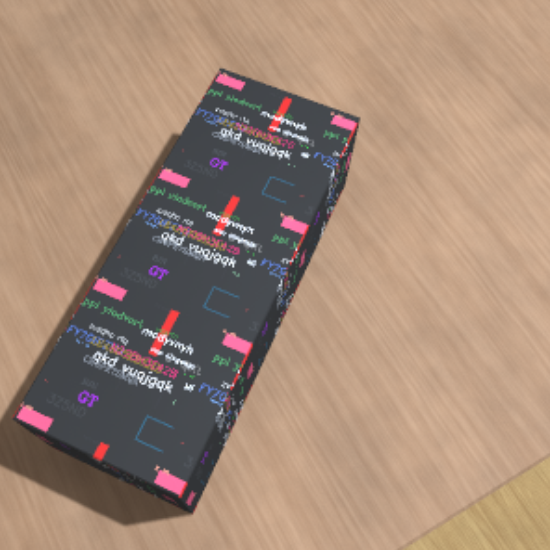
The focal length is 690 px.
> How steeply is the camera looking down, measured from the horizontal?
65°.
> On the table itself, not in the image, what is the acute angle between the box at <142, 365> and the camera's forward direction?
20°.
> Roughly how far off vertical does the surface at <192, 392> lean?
90°.
